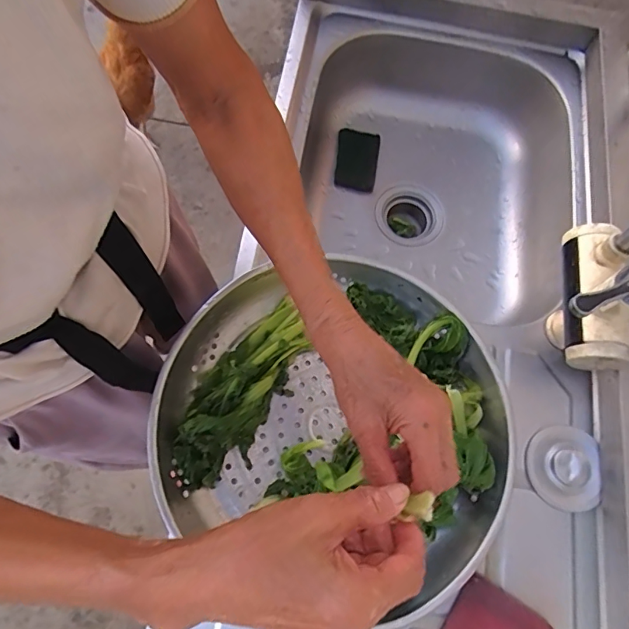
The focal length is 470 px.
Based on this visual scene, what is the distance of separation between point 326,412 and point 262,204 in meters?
0.250

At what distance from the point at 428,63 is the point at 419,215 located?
0.763 feet

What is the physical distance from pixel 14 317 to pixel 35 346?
7.8 cm

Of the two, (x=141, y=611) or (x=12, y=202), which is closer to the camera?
(x=141, y=611)

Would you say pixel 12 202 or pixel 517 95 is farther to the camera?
pixel 517 95

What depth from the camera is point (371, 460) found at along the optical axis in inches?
10.83

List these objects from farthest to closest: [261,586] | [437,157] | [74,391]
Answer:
[437,157] → [74,391] → [261,586]

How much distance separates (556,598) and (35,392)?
1.688 ft

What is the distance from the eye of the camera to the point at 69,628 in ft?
3.403

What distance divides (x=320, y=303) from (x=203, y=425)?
0.660 feet

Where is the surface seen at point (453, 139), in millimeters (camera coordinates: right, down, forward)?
(235, -296, 792)

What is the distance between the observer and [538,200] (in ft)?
2.278

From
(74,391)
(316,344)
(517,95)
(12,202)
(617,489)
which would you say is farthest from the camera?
(517,95)

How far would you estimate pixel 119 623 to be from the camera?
3.383 feet

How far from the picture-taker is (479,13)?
662mm

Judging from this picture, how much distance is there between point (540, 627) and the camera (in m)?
0.432

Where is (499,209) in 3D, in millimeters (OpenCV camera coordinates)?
(299, -169, 754)

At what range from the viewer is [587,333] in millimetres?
462

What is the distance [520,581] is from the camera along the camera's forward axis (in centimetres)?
46.0

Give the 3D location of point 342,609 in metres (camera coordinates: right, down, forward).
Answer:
(0.012, 0.124, 0.196)

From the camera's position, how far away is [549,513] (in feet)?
1.570

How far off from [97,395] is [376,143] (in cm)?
56.7

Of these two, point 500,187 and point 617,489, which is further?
point 500,187
